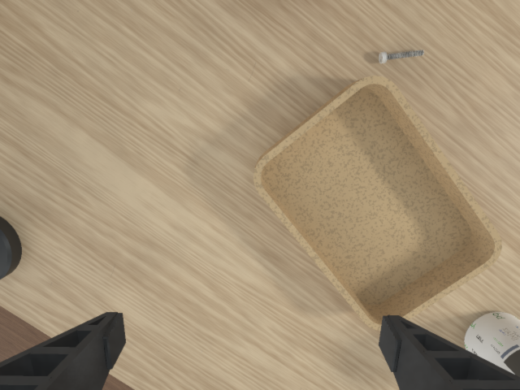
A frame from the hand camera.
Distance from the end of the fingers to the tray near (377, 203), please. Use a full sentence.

Measured from the fingertips, the tray near (377, 203) is 30.0 cm away.

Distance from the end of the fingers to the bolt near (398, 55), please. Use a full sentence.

Measured from the fingertips, the bolt near (398, 55) is 33.2 cm away.

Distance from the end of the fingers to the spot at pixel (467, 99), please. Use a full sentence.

Measured from the fingertips, the spot at pixel (467, 99) is 36.5 cm away.

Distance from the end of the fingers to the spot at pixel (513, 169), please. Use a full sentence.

Measured from the fingertips, the spot at pixel (513, 169) is 39.3 cm away.

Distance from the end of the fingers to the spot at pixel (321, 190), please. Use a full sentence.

Measured from the fingertips, the spot at pixel (321, 190) is 27.7 cm away.

